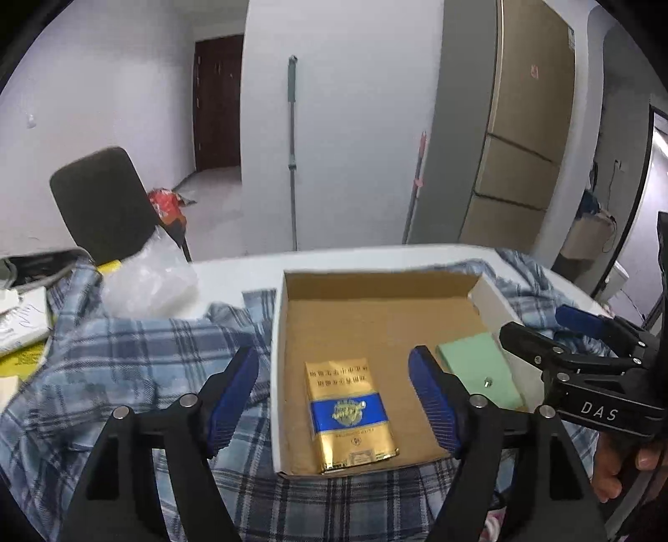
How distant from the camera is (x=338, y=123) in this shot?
1057mm

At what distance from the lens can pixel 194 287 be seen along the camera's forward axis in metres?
0.287

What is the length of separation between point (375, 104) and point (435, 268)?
3.464 feet

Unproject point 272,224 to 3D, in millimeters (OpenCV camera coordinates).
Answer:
(-332, -304, 1337)

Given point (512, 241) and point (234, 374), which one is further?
point (512, 241)

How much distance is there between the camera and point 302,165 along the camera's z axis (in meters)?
1.162

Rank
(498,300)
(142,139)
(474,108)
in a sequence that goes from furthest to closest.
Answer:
(142,139)
(474,108)
(498,300)

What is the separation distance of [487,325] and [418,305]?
0.091 m

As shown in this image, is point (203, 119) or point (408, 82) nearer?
point (408, 82)

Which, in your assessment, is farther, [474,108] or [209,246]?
[209,246]

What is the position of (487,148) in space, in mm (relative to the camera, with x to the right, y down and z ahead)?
(573, -496, 738)

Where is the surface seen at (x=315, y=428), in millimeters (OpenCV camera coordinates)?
(-12, 100, 153)

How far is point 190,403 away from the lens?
6.7 cm

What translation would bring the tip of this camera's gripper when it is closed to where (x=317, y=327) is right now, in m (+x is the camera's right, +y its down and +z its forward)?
(-0.016, 0.010, 0.117)

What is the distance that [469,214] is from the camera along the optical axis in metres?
0.911

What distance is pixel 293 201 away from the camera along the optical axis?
4.146 feet

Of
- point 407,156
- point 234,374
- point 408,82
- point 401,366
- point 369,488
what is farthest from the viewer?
point 407,156

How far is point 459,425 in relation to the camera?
60 millimetres

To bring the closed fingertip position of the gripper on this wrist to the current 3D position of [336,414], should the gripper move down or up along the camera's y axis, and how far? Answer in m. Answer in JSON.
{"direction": "down", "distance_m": 0.058}

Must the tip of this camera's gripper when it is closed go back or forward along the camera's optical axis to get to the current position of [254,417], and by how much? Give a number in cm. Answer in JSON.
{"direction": "forward", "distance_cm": 4.4}

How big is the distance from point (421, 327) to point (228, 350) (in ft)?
0.627

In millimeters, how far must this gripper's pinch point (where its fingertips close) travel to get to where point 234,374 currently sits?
57

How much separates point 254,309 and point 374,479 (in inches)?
7.78

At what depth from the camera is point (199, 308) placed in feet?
0.870

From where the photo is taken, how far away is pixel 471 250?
0.431 metres

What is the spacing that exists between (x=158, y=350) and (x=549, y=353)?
0.266 m

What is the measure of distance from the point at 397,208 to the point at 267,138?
793mm
